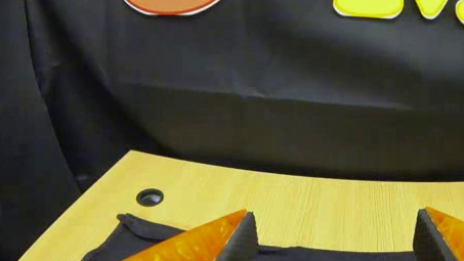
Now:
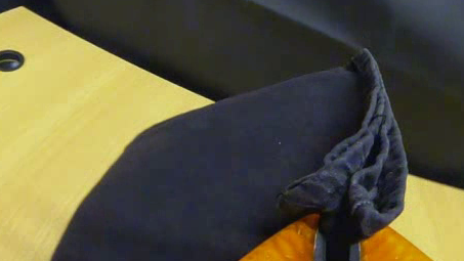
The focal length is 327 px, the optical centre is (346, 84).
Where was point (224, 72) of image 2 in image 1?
[318, 153]
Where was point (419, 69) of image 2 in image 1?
[461, 102]
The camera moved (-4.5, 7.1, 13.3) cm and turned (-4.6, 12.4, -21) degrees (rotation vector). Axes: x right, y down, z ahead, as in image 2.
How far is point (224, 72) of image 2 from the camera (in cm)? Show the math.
Match in image 1: (318, 153)
Lens distortion: too large to triangulate
Depth by eye: about 47.3 cm
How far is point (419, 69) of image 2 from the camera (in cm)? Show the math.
Match in image 1: (461, 102)
Lens distortion: too large to triangulate
Depth by eye: about 50.3 cm
